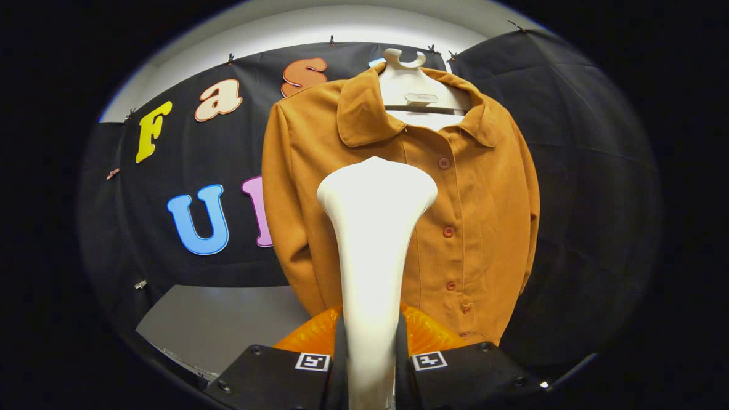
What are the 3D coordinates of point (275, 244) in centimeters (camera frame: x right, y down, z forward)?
(-10.9, 5.3, 22.5)

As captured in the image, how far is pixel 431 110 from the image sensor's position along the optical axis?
0.262 m

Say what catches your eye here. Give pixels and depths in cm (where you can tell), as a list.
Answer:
- black cloth wall [583,160]
- grey floor [220,327]: 23.9 cm

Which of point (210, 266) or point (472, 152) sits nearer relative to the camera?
point (472, 152)

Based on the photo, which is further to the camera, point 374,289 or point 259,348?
point 374,289

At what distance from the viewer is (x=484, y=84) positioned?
2.337 feet

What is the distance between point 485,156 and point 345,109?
0.696ft

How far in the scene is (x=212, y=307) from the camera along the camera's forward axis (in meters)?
0.294

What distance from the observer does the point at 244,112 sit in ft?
2.099

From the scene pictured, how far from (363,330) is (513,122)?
0.434m

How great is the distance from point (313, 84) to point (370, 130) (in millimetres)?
734

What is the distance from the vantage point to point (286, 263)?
0.223 metres

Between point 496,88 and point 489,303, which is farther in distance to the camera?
point 496,88

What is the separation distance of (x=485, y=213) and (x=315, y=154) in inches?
9.79

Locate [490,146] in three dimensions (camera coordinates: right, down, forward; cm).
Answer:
(19.0, -10.8, 25.4)

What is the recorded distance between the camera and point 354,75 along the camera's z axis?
2.435 feet

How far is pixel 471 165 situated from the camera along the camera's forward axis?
0.253 m

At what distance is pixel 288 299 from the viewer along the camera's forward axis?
0.338 metres
